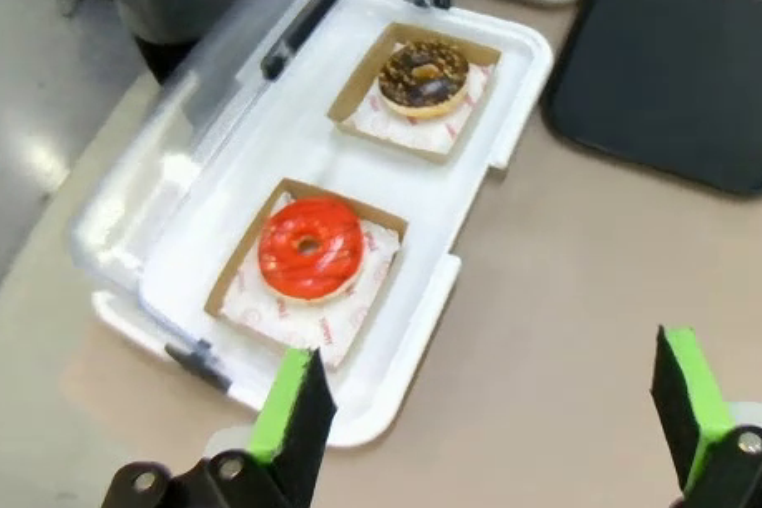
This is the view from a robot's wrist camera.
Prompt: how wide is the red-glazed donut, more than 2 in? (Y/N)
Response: Y

